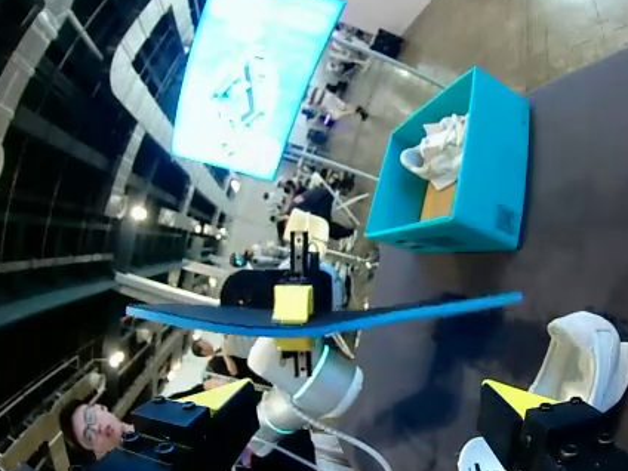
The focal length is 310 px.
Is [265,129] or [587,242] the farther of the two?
[265,129]

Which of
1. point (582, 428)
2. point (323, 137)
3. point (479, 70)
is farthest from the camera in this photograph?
point (323, 137)

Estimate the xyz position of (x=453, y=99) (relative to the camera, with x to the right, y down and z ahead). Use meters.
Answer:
(0.264, -0.280, 0.538)

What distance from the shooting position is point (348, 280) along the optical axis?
12.090 ft

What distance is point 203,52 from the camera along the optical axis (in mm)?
1289

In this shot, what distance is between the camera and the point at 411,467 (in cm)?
48.6

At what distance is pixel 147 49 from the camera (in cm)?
417.2

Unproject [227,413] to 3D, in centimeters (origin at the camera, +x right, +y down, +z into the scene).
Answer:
(-3.0, 5.6, 8.6)

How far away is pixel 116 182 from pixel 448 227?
5874mm

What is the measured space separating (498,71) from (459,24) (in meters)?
1.509

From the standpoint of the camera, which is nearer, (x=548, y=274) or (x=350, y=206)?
(x=548, y=274)

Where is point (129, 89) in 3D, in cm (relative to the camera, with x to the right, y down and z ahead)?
(-318.6, -249.5, 417.1)

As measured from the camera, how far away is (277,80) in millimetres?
1391

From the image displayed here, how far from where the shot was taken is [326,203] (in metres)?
4.051

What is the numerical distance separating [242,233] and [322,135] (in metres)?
2.739

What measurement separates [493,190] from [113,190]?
5920 mm

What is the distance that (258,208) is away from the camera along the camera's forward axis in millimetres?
6956

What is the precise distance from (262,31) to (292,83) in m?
0.313

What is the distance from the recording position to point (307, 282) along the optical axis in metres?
0.282

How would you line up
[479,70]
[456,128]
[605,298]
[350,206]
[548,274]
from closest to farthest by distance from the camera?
[605,298] → [548,274] → [479,70] → [456,128] → [350,206]

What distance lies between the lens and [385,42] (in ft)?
16.200

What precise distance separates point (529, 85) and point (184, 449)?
218.3cm

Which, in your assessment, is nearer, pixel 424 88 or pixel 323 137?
pixel 424 88
